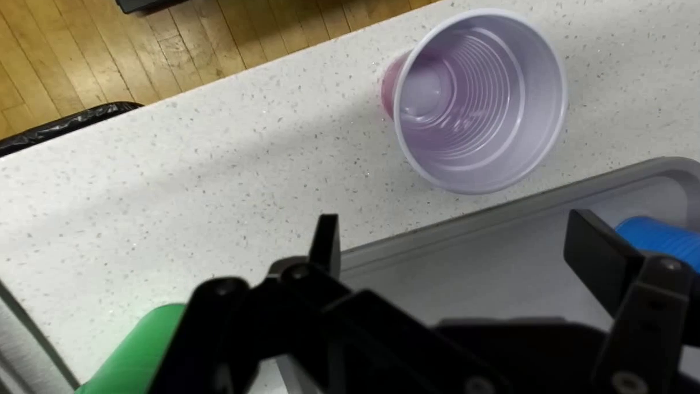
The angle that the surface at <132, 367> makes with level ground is 83 degrees.
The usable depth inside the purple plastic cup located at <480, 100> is 118 millimetres.
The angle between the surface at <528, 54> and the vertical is 10 degrees.
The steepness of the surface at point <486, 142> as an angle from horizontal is 79 degrees.
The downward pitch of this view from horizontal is 71 degrees.
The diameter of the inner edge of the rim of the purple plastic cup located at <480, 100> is 85 millimetres.
